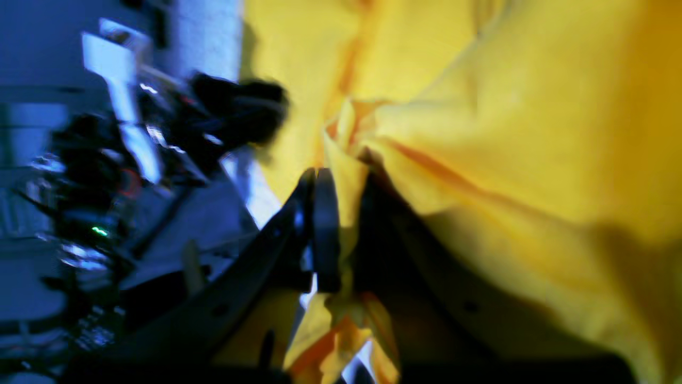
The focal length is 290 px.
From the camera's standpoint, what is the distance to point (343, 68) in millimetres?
202

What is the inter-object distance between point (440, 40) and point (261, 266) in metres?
0.143

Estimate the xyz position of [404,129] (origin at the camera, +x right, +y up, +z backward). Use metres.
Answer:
(0.023, 0.024, -0.111)

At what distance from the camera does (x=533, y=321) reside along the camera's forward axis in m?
0.052

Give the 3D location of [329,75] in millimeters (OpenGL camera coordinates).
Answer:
(-10, 85, -212)

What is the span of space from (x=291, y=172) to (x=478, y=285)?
21.9 cm

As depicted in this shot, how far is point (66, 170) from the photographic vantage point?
0.736 feet

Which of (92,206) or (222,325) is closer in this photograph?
(222,325)

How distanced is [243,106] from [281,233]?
7.72 inches

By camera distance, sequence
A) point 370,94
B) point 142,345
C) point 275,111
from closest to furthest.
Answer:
1. point 142,345
2. point 370,94
3. point 275,111

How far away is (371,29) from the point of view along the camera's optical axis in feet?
0.588

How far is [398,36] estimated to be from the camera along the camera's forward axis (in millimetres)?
165

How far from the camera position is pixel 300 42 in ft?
0.768

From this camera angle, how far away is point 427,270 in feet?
0.215

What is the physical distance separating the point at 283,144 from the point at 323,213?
7.54 inches

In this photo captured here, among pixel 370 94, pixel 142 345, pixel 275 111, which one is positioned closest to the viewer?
pixel 142 345

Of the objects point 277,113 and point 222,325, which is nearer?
point 222,325

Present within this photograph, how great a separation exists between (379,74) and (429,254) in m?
0.141

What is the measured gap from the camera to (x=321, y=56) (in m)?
0.217

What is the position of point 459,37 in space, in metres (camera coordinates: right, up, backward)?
(0.057, 0.075, -0.142)

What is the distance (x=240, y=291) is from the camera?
6.2 centimetres

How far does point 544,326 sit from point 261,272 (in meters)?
0.057

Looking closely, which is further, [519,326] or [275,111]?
[275,111]
